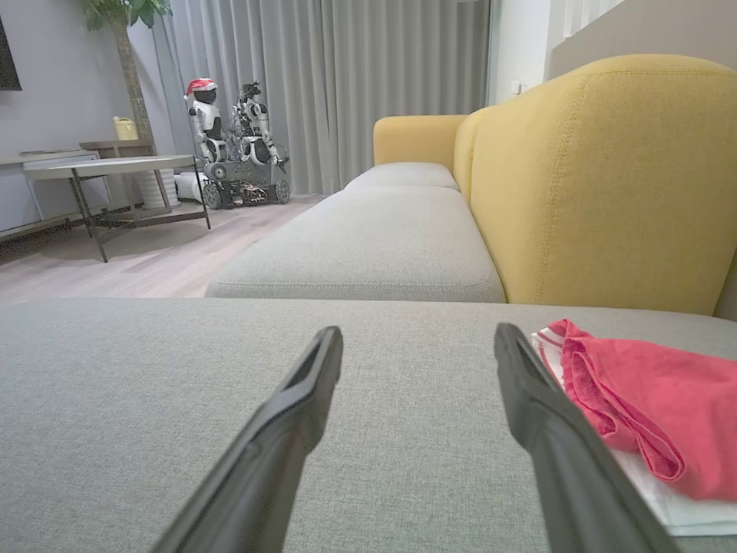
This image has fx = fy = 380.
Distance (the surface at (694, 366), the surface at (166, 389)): 41 centimeters
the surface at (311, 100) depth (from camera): 369 centimeters
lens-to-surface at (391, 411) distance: 27 centimeters
